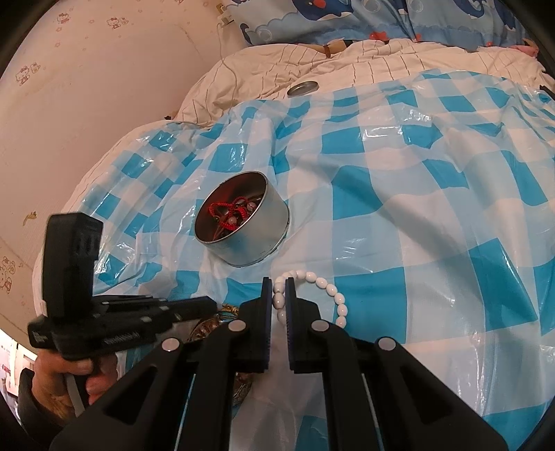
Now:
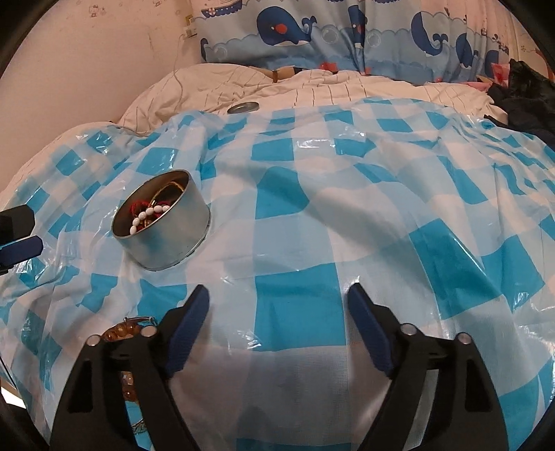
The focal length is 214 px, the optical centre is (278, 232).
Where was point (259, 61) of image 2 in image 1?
[307, 38]
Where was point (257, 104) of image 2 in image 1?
[315, 83]
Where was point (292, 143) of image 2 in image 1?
[360, 133]
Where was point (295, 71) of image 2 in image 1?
[346, 44]
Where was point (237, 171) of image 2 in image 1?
[310, 166]
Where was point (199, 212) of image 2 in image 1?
[279, 212]
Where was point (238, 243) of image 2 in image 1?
[318, 244]
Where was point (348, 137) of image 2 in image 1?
[414, 122]
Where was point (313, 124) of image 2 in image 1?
[377, 109]
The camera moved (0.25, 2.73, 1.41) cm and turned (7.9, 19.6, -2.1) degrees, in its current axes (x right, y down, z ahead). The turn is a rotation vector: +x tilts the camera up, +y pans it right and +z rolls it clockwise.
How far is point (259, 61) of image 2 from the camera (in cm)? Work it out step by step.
Match in image 1: (307, 38)
Lens distortion: too large to triangulate
Depth ≈ 77.7 cm
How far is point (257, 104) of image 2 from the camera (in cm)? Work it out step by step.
Match in image 1: (315, 83)
Lens distortion: too large to triangulate
Depth ≈ 57.6 cm
